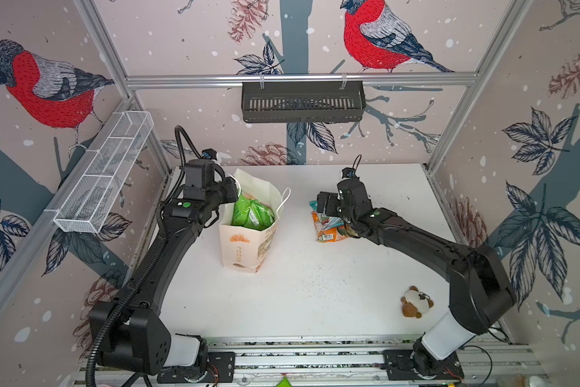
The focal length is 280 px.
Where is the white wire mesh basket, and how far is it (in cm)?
(132, 128), 93.4 cm
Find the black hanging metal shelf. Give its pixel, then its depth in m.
(280, 104), 1.068 m
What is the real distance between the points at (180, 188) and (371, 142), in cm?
85.6
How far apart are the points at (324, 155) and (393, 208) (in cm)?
36.9
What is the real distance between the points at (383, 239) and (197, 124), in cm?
82.6
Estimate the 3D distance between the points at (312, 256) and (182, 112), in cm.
72.7
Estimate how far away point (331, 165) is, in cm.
124.1
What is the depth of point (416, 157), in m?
1.22
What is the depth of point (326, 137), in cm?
116.9
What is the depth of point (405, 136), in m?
1.16
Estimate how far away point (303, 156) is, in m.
1.23
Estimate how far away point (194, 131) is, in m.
1.13
